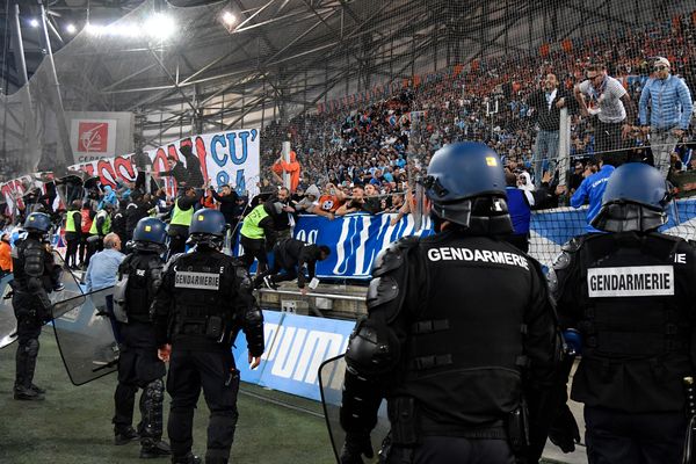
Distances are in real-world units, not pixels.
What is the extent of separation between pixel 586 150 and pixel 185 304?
4729mm

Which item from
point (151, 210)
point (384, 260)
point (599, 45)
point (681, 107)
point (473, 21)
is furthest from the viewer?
point (151, 210)

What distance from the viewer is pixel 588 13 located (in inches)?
430

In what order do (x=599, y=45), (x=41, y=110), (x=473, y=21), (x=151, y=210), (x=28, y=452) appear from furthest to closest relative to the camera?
(x=41, y=110) → (x=151, y=210) → (x=473, y=21) → (x=599, y=45) → (x=28, y=452)

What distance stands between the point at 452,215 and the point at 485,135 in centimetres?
682

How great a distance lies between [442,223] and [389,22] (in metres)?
11.4

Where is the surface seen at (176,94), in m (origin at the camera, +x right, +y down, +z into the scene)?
(-5.01, -4.02, 19.81)

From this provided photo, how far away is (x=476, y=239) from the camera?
94.0 inches

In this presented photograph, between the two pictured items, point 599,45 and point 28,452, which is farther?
point 599,45

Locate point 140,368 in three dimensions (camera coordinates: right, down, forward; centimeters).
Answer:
(-177, 117, 580)

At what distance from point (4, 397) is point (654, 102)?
7.80 m

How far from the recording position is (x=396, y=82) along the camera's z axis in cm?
1455

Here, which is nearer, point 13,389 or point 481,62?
point 13,389

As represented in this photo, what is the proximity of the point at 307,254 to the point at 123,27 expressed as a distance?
38.4ft

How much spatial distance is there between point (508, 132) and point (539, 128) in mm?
820

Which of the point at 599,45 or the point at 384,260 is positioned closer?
the point at 384,260

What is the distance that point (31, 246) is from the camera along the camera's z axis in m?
7.55

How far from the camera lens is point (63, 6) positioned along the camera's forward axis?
2645cm

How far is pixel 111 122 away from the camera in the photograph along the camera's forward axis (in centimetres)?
2050

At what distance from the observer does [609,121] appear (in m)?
7.30

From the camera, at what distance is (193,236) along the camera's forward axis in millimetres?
5012

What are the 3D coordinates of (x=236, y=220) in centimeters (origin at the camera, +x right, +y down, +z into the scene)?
(-207, -20, 1253)

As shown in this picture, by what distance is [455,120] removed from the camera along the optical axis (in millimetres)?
9602
